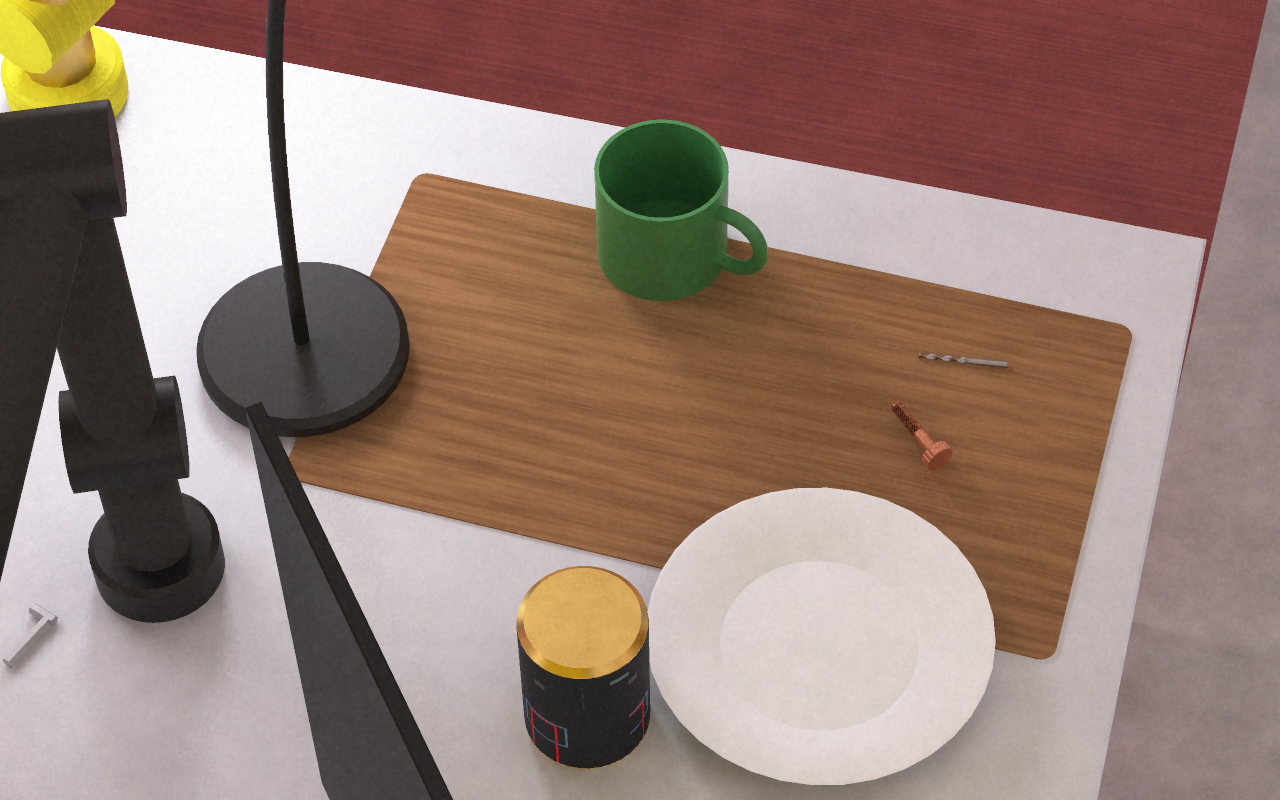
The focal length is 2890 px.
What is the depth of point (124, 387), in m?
1.58
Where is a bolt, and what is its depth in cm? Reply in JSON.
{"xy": [931, 448], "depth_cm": 179.1}
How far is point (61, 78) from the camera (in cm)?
195.1
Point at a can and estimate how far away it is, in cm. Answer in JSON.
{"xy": [584, 666], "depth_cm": 159.4}
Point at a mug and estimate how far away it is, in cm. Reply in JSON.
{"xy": [662, 188], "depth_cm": 192.1}
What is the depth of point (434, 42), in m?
2.33
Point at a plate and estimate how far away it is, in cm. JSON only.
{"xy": [820, 636], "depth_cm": 172.7}
